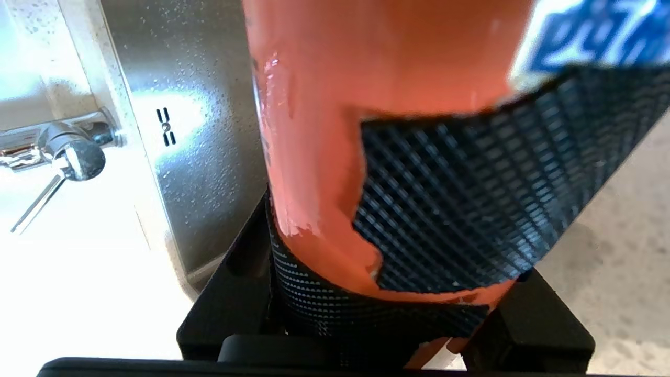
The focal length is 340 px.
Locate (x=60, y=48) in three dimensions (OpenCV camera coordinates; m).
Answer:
(-0.320, -0.169, 0.391)

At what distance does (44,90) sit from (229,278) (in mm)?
466

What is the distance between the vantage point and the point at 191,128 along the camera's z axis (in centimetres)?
43.9

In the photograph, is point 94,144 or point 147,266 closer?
point 94,144

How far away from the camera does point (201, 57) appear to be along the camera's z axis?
41.4 cm

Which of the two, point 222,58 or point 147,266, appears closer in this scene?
point 222,58

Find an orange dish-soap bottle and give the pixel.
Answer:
(324,104)

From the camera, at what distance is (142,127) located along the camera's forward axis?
402mm

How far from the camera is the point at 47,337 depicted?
0.518 metres

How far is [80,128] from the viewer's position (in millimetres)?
380

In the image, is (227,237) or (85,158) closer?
(85,158)

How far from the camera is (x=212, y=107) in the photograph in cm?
44.7

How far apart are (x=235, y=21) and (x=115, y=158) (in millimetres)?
260

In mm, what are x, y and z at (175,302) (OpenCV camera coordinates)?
(-270, 185, 572)

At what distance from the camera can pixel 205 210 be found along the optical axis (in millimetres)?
497

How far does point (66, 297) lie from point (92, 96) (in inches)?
12.33

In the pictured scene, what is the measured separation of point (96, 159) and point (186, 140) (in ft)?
0.361

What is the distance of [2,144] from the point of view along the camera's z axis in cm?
33.9
